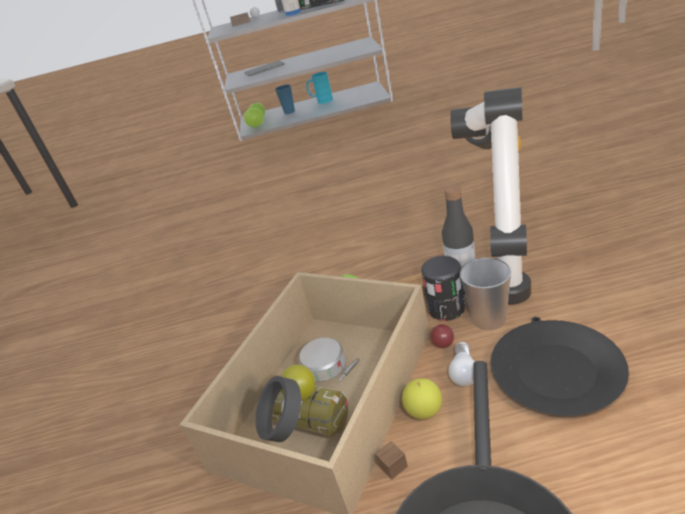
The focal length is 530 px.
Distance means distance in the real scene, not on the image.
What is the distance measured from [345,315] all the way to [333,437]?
0.272 metres

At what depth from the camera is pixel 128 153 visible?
2311 millimetres

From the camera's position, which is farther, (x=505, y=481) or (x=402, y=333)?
(x=402, y=333)

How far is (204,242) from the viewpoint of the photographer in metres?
1.501

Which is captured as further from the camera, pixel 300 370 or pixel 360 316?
pixel 360 316

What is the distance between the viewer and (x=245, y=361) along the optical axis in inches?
36.11

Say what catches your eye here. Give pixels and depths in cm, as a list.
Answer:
- plate [559, 367]: 87.8 cm
- block [391, 460]: 77.1 cm
- can [323, 358]: 96.5 cm
- cup [486, 298]: 93.2 cm

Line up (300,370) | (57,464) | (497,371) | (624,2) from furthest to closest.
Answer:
(624,2), (57,464), (497,371), (300,370)

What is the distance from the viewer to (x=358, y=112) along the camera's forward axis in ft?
6.954

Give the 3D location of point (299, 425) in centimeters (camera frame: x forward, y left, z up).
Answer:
(85.4, 7.0, -27.1)

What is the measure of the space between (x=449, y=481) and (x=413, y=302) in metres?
0.298

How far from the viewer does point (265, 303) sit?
3.949 ft

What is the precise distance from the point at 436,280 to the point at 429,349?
12.8cm

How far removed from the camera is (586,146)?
1488mm

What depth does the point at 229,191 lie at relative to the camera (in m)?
1.755

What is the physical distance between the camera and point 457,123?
1019 mm

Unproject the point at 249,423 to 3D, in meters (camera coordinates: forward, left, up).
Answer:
(0.922, 0.161, -0.289)

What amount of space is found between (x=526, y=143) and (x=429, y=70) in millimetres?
947
